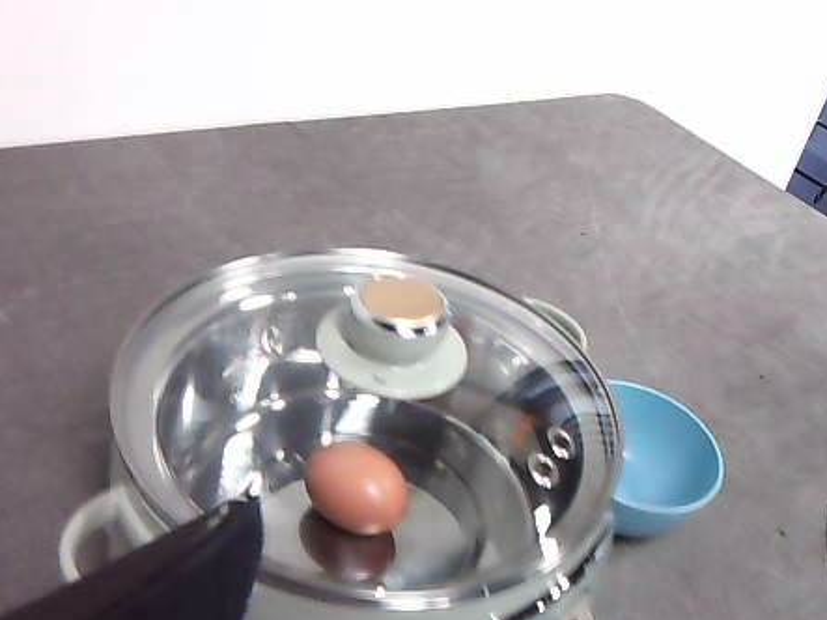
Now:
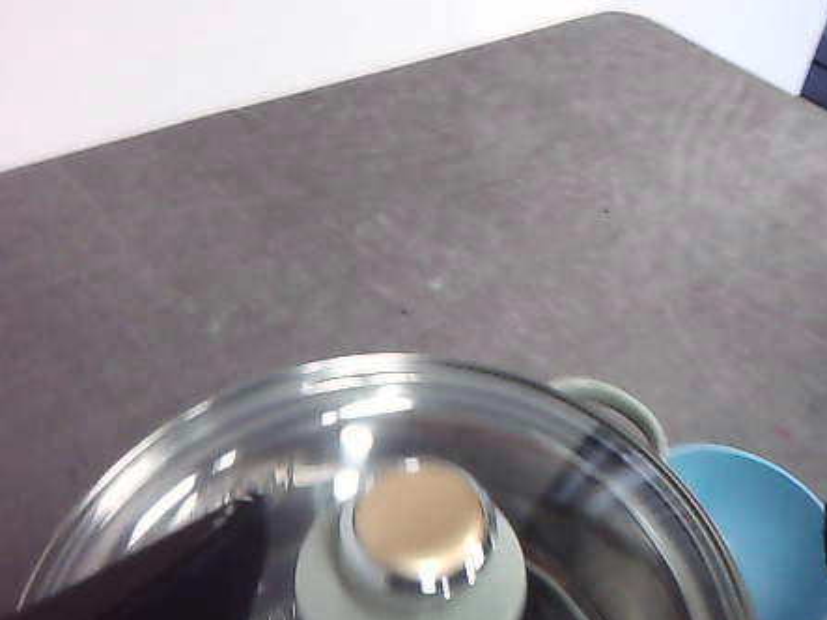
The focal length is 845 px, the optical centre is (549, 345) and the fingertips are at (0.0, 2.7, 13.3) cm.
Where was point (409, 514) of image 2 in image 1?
[395, 299]
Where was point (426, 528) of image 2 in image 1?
[404, 307]
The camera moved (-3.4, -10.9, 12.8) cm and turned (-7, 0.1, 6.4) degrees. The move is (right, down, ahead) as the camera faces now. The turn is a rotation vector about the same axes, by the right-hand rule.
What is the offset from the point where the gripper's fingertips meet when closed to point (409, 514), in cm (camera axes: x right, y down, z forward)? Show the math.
Match in image 1: (395, 299)
Lens distortion: small
With the camera's turn undone = (395, 299) rotated by (7, -0.1, -6.4) degrees = (381, 212)
Shift in y = 212 - 514 = -302 px
Pixels from centre = 212 - 345 = -133 px
Depth = (focal length * move down - pixels from centre * move ahead) / shift = (845 * (-10.9) - (-133) * 12.8) / (-302) = (-9210.5 - (-1702.4)) / (-302) = -7508.1 / (-302) = 24.9 cm
Right of the camera = (x - centre x) * depth / focal length = (409 - 549) * 24.9 / 845 = -4.1 cm
Down from the camera = (y - centre y) * depth / focal length = (514 - 345) * 24.9 / 845 = 5.0 cm
Offset = (right, down, depth) - fingertips = (-4.1, 5.0, 24.9) - (0.0, 2.7, 13.3) = (-4.1, 2.3, 11.6) cm
Between the fingers? no
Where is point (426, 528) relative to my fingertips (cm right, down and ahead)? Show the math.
Match in image 1: (404, 307)
Lens distortion: small
With the camera's turn undone = (404, 307) rotated by (7, -0.1, -6.4) degrees = (392, 219)
Shift in y = 219 - 528 = -309 px
Pixels from centre = 219 - 345 = -126 px
Depth = (focal length * move down - pixels from centre * move ahead) / shift = (845 * (-10.9) - (-126) * 12.8) / (-309) = (-9210.5 - (-1612.8)) / (-309) = -7597.7 / (-309) = 24.6 cm
Right of the camera = (x - centre x) * depth / focal length = (426 - 549) * 24.6 / 845 = -3.6 cm
Down from the camera = (y - centre y) * depth / focal length = (528 - 345) * 24.6 / 845 = 5.3 cm
Offset = (right, down, depth) - fingertips = (-3.6, 5.3, 24.6) - (0.0, 2.7, 13.3) = (-3.6, 2.6, 11.3) cm
Between the fingers? no
